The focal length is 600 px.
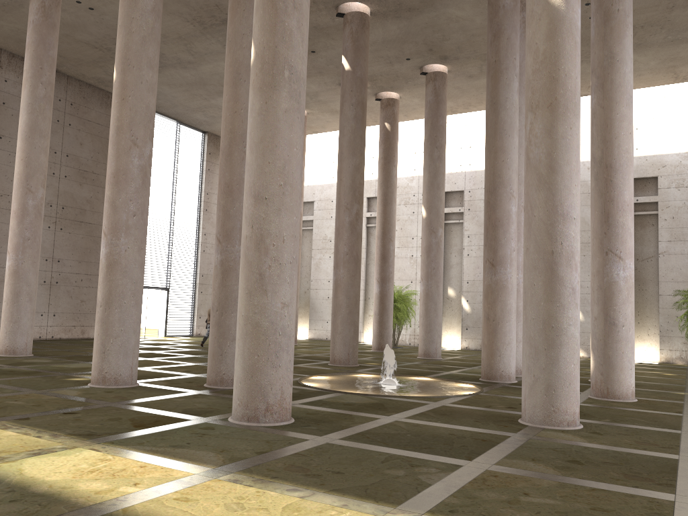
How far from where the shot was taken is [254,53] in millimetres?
8310

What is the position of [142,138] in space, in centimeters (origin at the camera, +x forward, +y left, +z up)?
(1114, 378, 224)

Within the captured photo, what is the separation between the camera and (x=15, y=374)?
1196 cm

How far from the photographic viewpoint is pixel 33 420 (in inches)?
294

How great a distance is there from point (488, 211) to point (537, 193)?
5.83 metres

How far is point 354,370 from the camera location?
50.7 ft

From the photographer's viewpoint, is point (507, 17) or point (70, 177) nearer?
point (507, 17)

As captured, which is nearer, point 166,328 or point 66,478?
point 66,478

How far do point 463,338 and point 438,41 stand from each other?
43.6 feet

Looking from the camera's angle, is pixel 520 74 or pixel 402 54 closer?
pixel 520 74

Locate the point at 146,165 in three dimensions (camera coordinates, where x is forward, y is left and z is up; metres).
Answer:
(11.23, 3.72, 1.74)

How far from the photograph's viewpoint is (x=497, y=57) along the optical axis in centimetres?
1471

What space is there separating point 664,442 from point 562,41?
5.72 m

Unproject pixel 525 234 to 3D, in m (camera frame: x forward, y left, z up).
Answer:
(8.86, -2.70, 0.35)

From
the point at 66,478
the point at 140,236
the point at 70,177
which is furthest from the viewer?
the point at 70,177

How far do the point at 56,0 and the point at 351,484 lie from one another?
1698cm

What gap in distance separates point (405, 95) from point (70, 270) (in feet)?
50.2

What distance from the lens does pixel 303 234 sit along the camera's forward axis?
32.3 m

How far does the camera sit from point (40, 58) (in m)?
16.5

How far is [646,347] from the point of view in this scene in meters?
23.5

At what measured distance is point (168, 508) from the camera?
4422mm

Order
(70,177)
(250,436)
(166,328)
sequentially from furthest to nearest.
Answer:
(166,328) > (70,177) > (250,436)

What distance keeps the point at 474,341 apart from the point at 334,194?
10.5m
